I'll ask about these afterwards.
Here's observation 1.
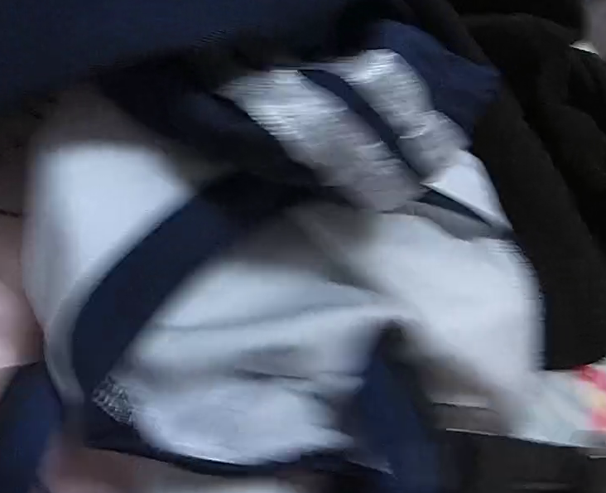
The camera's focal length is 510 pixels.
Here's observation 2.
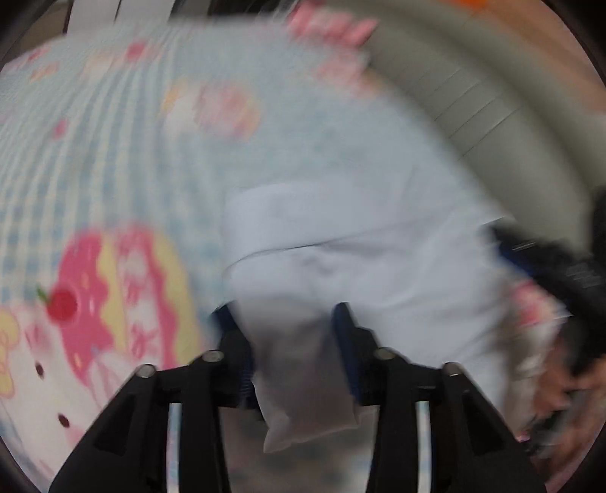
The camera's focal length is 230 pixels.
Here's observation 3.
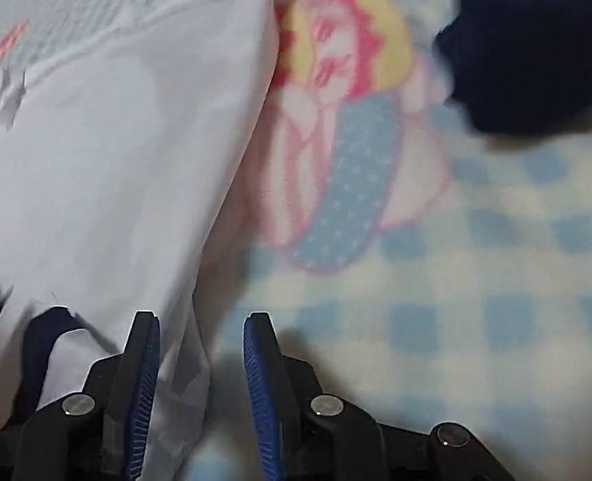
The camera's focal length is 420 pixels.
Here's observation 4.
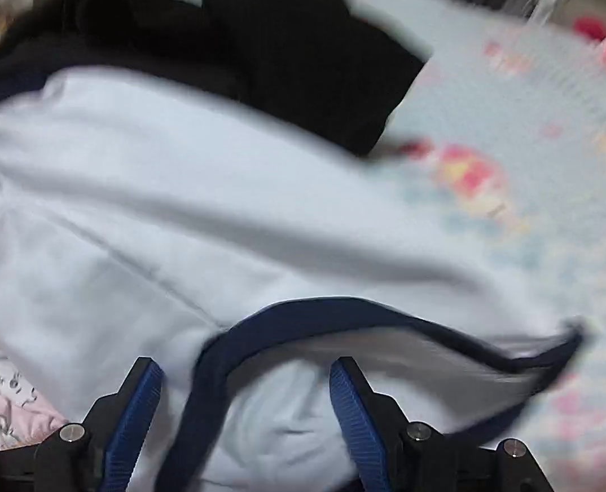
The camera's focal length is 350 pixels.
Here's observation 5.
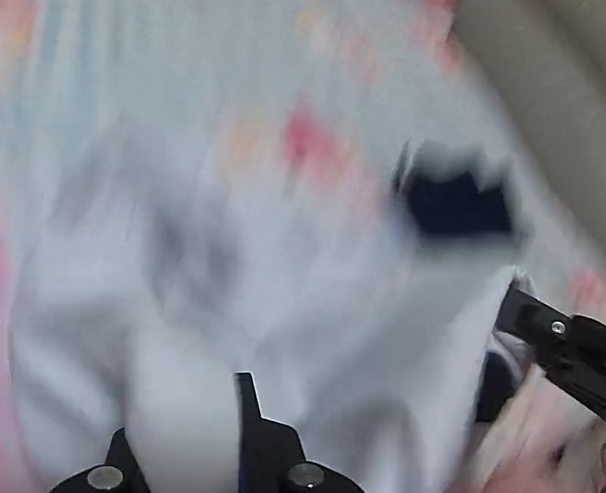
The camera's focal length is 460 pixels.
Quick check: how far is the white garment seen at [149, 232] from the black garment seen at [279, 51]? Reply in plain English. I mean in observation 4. Straight line: 15.4 cm.
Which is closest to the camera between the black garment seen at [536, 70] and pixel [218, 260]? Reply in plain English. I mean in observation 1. Pixel [218, 260] is in front.
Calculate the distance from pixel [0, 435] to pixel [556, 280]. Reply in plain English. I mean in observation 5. About 67.2 cm apart.
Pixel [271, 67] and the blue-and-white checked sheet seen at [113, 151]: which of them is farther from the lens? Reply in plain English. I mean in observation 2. It would be pixel [271, 67].
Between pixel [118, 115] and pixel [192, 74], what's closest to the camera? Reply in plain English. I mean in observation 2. Pixel [118, 115] is nearer the lens.
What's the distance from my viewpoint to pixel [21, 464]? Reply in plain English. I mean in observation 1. Pixel [21, 464] sits about 7.2 cm away.
